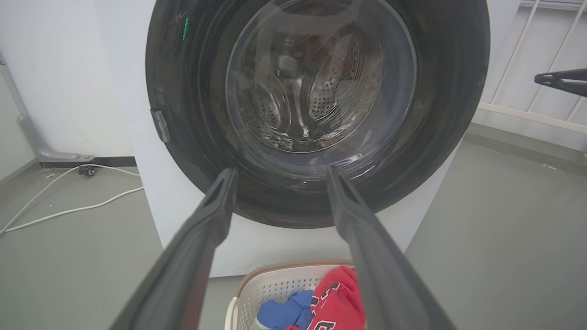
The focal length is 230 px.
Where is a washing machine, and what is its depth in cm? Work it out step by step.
Pixel: (278, 88)
Opposite edges: (130, 138), (460, 138)
Size in pixels = 460 - 130 = 330 px
Actual size ≈ 54.0 cm
Depth = focal length · actual size / size in pixels = 230 · 54.0 / 330 = 37.6 cm
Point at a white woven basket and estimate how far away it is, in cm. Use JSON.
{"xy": [284, 278], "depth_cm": 47.7}
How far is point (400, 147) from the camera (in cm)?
40.2
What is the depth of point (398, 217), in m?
0.53
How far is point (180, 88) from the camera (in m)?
0.30
